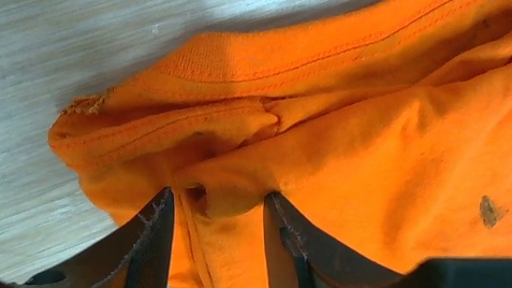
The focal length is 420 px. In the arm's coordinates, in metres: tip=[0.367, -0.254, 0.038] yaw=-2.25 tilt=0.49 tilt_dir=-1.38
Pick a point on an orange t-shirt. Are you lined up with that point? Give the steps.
Orange t-shirt: pixel (395, 114)
Spot straight below the gripper: (221, 197)
Error right in the picture ≈ 0.063 m
Error up in the picture ≈ 0.026 m
Picture right, in the arm's axes = (cos(yaw), sin(yaw)) = (cos(-2.25), sin(-2.25)) = (-0.628, -0.778)
Picture up, in the arm's axes = (-sin(yaw), cos(yaw)) = (0.778, -0.628)
Move = error right × picture right + error up × picture up = 0.063 × (-0.628, -0.778) + 0.026 × (0.778, -0.628) = (-0.019, -0.065) m
New position = tip + move = (0.367, -0.254) + (-0.019, -0.065) = (0.348, -0.319) m
Length of the move = √((-0.019)² + (-0.065)²) = 0.068 m
Lined up (within 0.02 m)? 0.068 ≥ 0.02, so no
